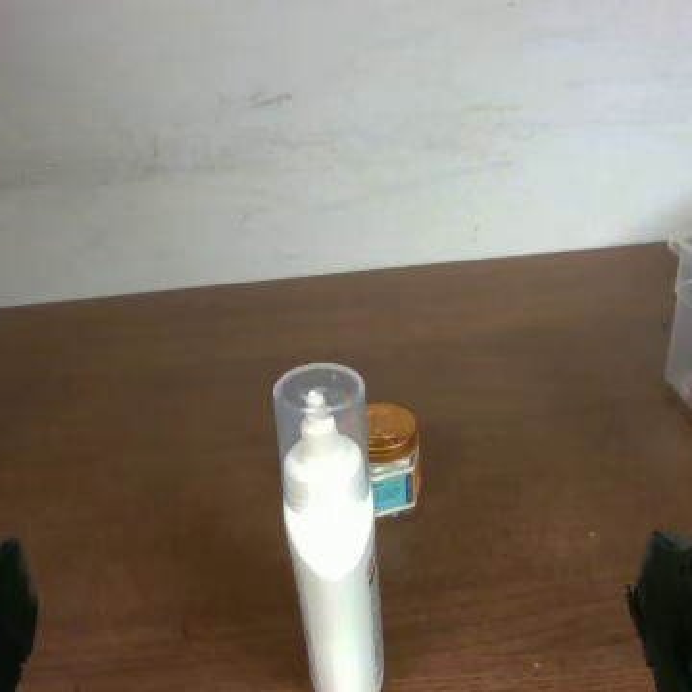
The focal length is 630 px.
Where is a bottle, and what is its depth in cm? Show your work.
Position in the image: (320, 391)
Edge pixels: (288, 532), (374, 526)
Apparent size = sqrt((374 - 288)^2 + (532 - 526)^2) = 86 px
Actual size: about 2.8 cm
Depth = focal length * actual size / apparent size = 630 * 2.8 / 86 = 20.5 cm
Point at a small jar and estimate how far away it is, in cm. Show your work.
Position in the image: (391, 421)
Edge pixels: (391, 405), (396, 514)
Apparent size = sqrt((396 - 391)^2 + (514 - 405)^2) = 109 px
Actual size: about 5.9 cm
Depth = focal length * actual size / apparent size = 630 * 5.9 / 109 = 34.1 cm
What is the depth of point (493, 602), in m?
0.285
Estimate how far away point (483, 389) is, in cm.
43.4
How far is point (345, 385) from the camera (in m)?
0.193
